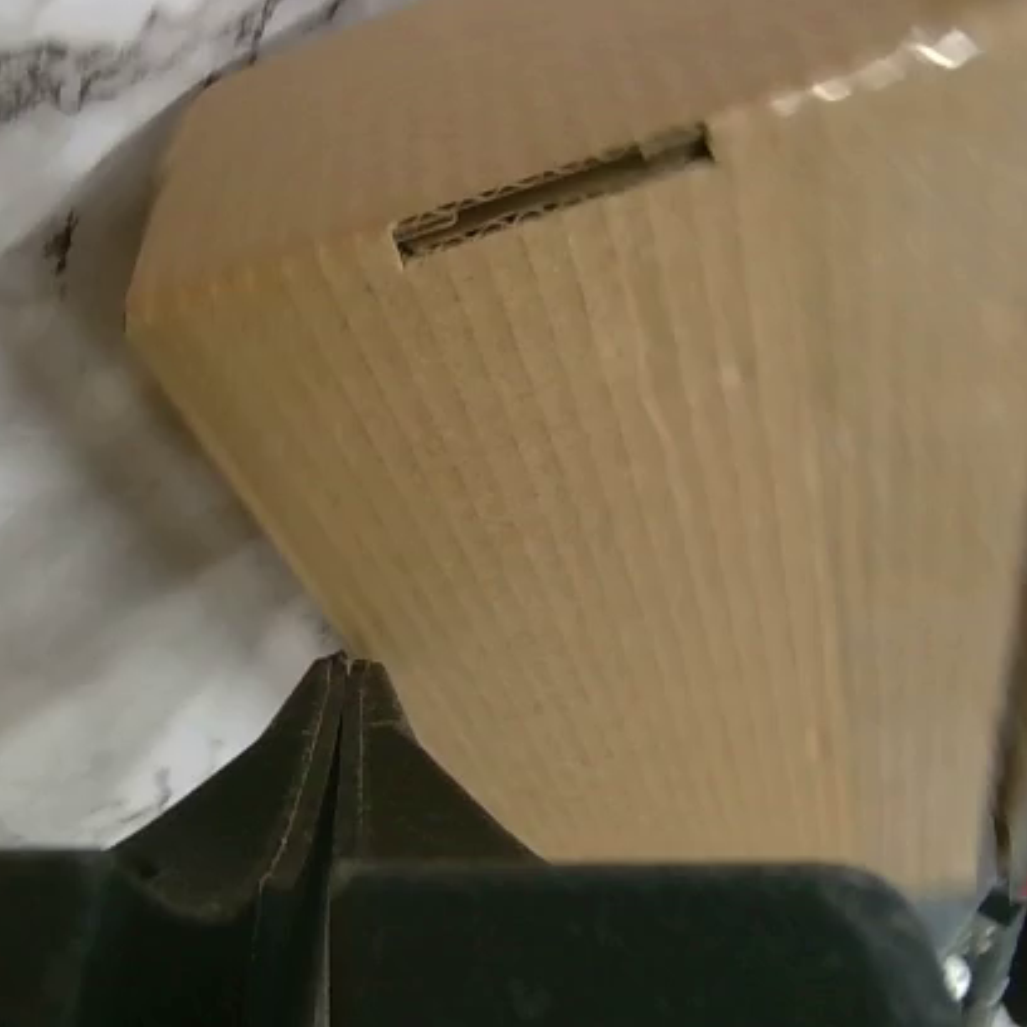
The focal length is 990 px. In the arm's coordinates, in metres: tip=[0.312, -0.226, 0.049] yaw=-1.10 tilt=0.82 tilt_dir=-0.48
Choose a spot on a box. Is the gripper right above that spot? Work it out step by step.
Box: pixel (625, 308)
Where the gripper would land: (221, 608)
Offset right in the picture ≈ 0.007 m
Offset up in the picture ≈ 0.062 m
Picture right, in the arm's axes = (cos(yaw), sin(yaw)) = (cos(-1.10), sin(-1.10)) = (0.454, -0.891)
Picture up, in the arm's axes = (-sin(yaw), cos(yaw)) = (0.891, 0.454)
Move = offset right · picture right + offset up · picture up = 0.007 · (0.454, -0.891) + 0.062 · (0.891, 0.454) = (0.058, 0.022) m
Target = tip + move = (0.312, -0.226) + (0.058, 0.022) = (0.370, -0.204) m
Distance to move = √(0.058² + 0.022²) = 0.062 m
Lined up (within 0.02 m)? 0.062 ≥ 0.02, so no
